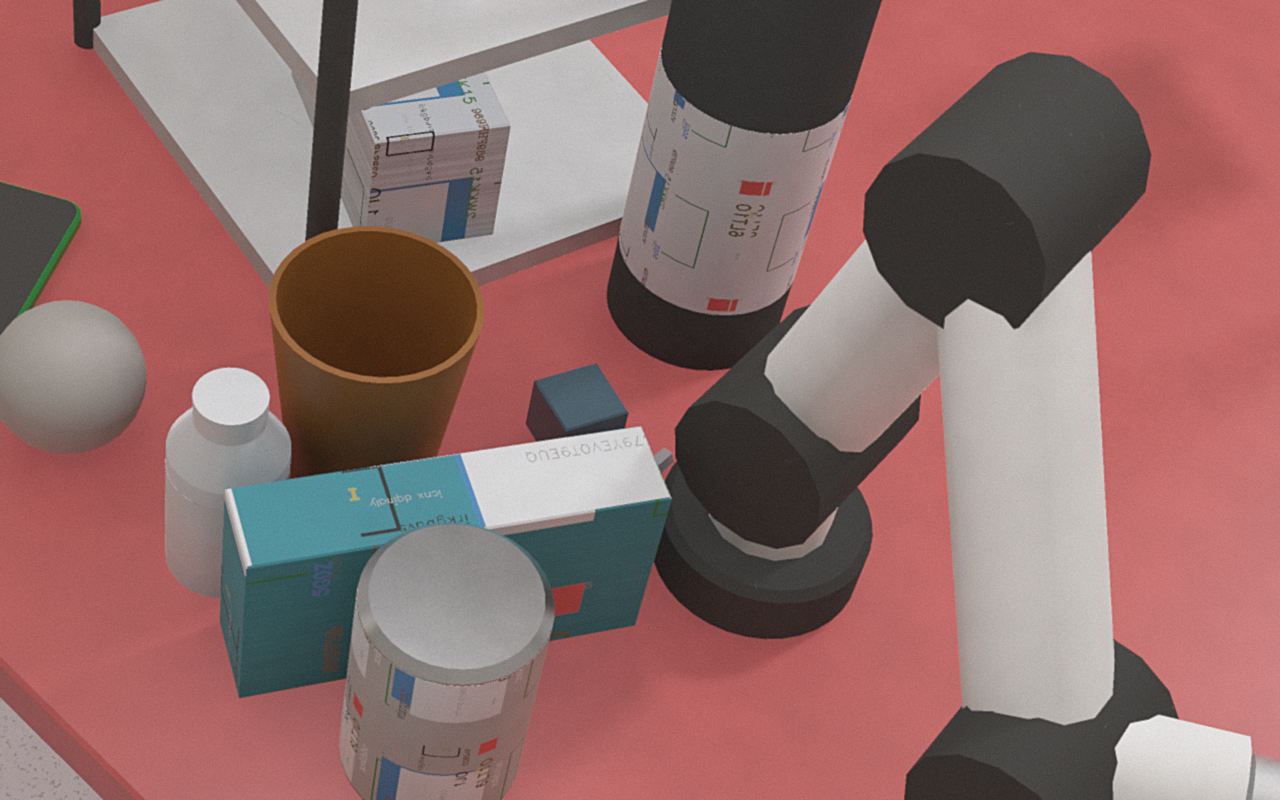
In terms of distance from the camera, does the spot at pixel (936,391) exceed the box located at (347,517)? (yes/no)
yes

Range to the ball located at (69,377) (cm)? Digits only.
90.9

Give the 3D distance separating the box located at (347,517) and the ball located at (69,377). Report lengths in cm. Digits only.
15.1

